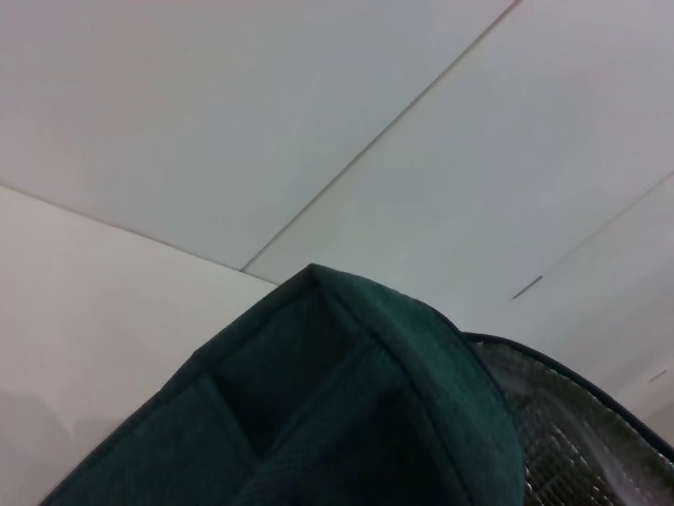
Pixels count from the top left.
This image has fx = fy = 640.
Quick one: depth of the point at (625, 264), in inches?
Its depth is about 32.3 in.
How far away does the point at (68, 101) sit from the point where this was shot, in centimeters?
Close to 35.4 cm.
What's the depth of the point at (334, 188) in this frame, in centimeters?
The camera is 49.1 cm from the point at (334, 188).
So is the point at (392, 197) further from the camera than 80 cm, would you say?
No.
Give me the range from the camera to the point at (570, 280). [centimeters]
Roughly 79.2 cm from the viewpoint.
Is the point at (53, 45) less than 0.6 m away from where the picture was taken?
Yes.
